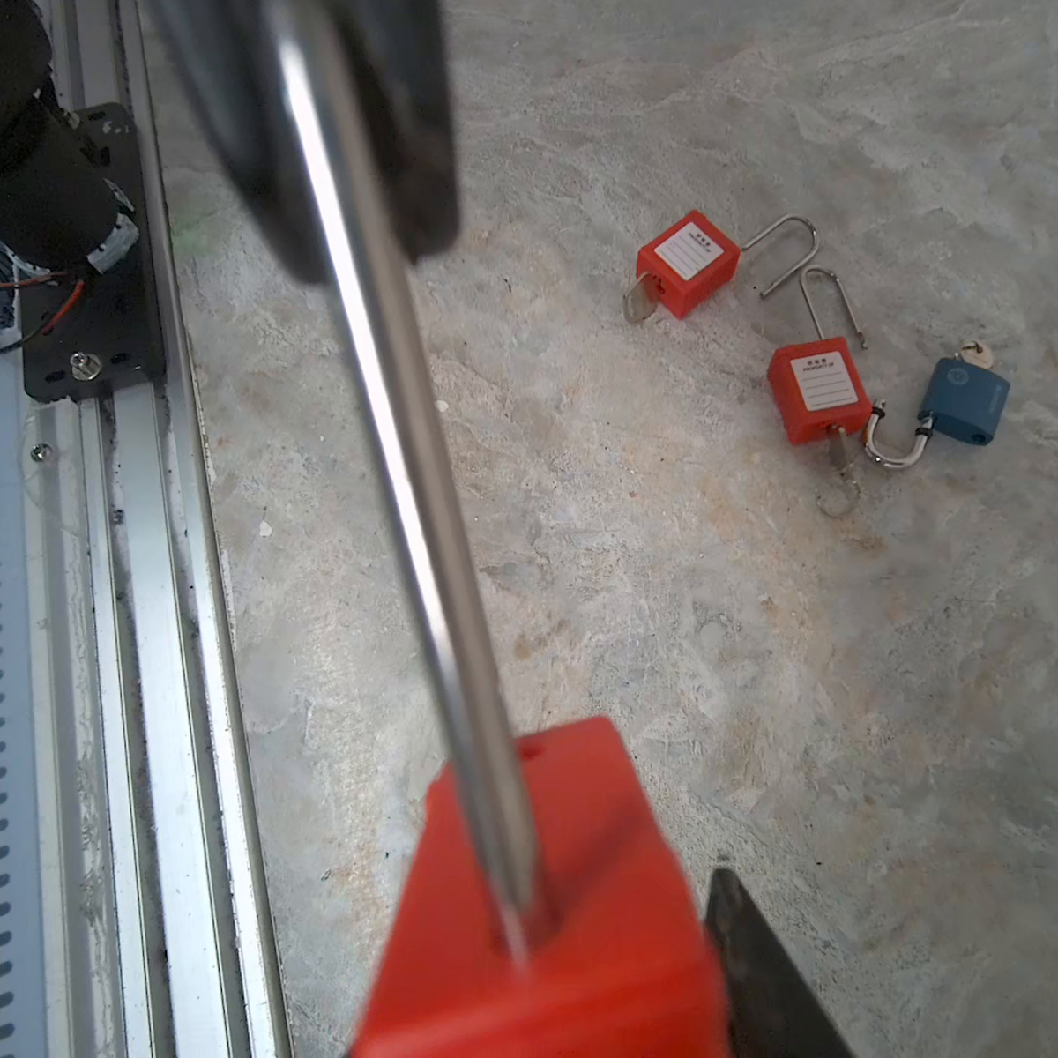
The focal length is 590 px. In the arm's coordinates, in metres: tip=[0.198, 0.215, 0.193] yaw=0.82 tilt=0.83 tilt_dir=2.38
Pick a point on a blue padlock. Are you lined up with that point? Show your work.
Blue padlock: pixel (963, 398)
Spot straight below the gripper: (571, 846)
Offset right in the picture ≈ 0.206 m
Offset up in the picture ≈ 0.203 m
Picture right, in the arm's axes = (cos(yaw), sin(yaw)) = (cos(0.82), sin(0.82)) = (0.682, 0.731)
Picture up, in the arm's axes = (-sin(yaw), cos(yaw)) = (-0.731, 0.682)
Move = offset right × picture right + offset up × picture up = 0.206 × (0.682, 0.731) + 0.203 × (-0.731, 0.682) = (-0.008, 0.289) m
Goal = tip + move = (0.198, 0.215) + (-0.008, 0.289) = (0.190, 0.504) m
Distance to move = √((-0.008)² + 0.289²) = 0.289 m
Lined up (within 0.02 m)? 0.289 ≥ 0.02, so no
